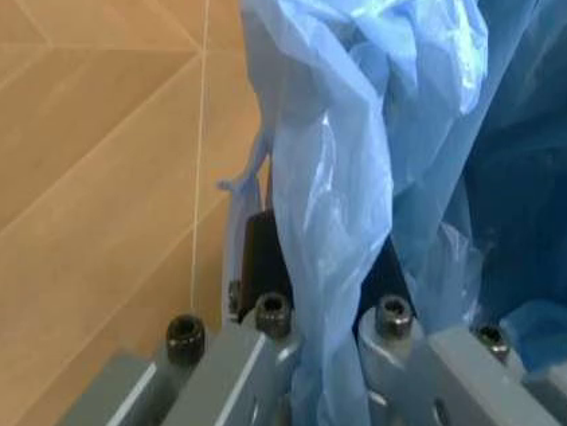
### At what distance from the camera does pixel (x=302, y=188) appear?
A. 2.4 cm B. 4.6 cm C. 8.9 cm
C

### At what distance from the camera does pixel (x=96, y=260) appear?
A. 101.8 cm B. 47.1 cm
B

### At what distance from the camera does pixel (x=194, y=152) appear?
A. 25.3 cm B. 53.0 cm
B

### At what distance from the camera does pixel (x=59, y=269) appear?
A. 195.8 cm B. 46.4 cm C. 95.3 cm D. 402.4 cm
B

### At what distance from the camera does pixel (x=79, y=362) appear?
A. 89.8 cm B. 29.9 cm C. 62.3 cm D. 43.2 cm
D

